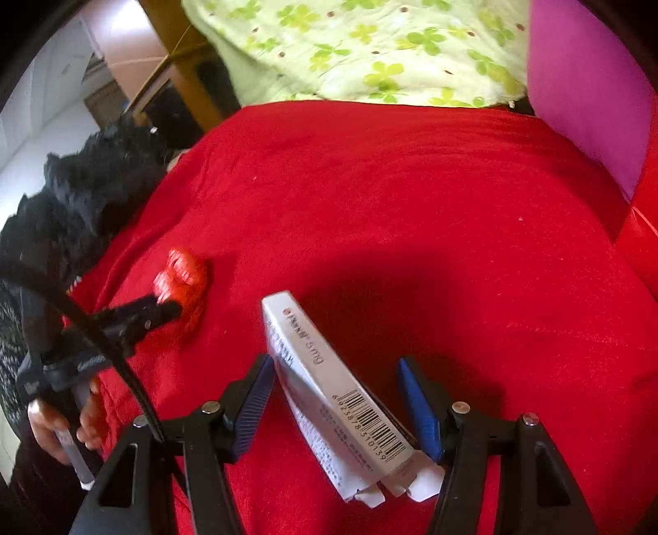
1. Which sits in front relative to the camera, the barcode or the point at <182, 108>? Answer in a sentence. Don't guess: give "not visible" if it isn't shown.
The barcode is closer.
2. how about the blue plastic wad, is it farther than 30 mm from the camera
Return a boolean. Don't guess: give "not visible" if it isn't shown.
not visible
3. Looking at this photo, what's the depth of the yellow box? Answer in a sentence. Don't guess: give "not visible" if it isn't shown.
not visible
